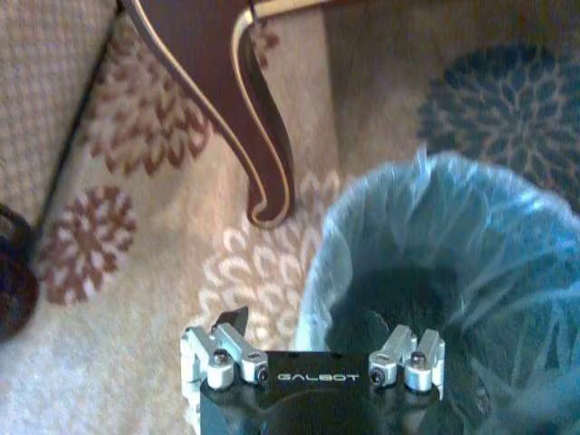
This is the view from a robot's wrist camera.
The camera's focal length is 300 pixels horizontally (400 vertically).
How far into the scene is point (5,46), counting from the camera? Report lengths in inches. Round it.
24
How far from the camera would you say point (542,101) is? Report lengths in inches. Round it.
24
I'm trying to figure out if point (189,130) or point (432,101) is closer to the camera. Which?
point (432,101)
Tell me how far it is between point (189,130) and point (97,163). Report lengths in inches. Round it.
10
